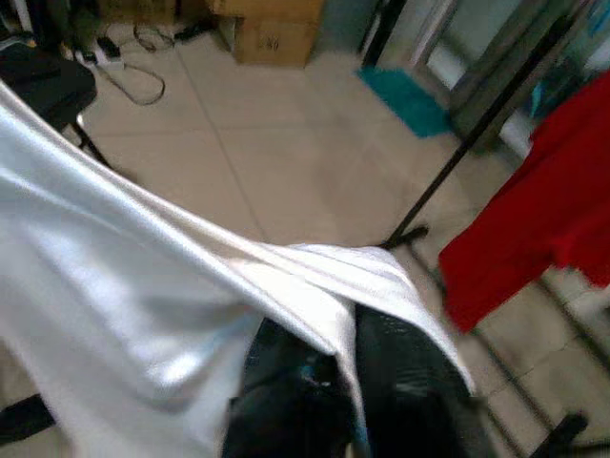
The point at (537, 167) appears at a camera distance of 79.8 cm.
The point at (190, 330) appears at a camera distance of 9.1 cm.
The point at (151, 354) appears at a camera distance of 9.3 cm.
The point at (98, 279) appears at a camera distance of 8.9 cm.
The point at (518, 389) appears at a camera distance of 97.3 cm.
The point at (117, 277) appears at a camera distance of 8.7 cm.
